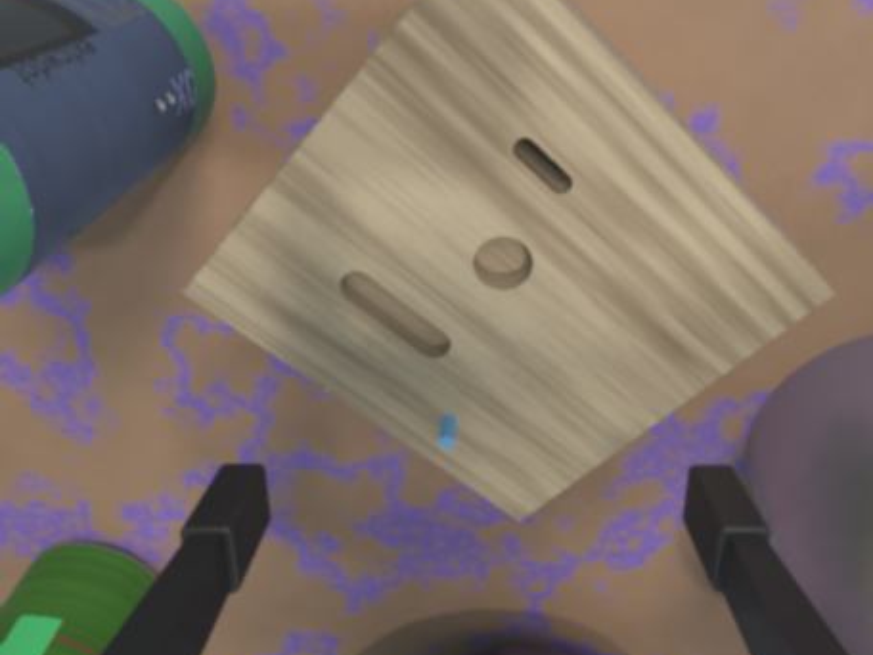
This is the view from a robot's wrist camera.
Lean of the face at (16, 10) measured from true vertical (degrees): 0
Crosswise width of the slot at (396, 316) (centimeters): 1
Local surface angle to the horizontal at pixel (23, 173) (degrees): 89
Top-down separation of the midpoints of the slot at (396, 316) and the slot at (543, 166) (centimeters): 5
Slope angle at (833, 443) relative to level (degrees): 87
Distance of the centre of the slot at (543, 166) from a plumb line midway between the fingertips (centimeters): 5
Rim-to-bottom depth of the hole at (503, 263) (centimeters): 1
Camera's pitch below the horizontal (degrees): 57
